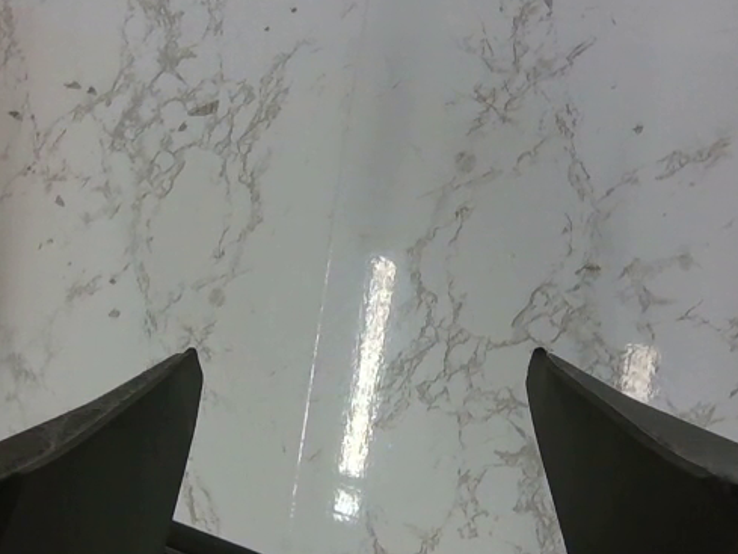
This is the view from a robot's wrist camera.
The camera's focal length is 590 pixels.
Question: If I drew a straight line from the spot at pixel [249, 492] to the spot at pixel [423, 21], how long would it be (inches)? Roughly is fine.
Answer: Straight line: 13 in.

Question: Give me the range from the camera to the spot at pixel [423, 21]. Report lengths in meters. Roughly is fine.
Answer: Roughly 0.37 m.

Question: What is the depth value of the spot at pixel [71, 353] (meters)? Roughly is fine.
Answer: That's 0.46 m.

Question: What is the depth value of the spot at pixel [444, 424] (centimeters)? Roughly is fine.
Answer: Looks like 36 cm.

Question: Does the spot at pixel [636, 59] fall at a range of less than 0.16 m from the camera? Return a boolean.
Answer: false

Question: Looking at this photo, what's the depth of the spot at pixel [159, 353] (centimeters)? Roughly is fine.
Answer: About 43 cm.

